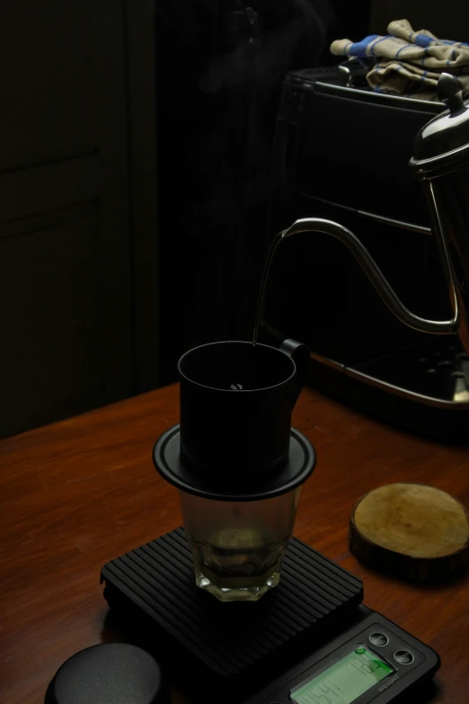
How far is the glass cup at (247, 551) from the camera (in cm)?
73.8
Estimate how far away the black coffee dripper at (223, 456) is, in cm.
71.4
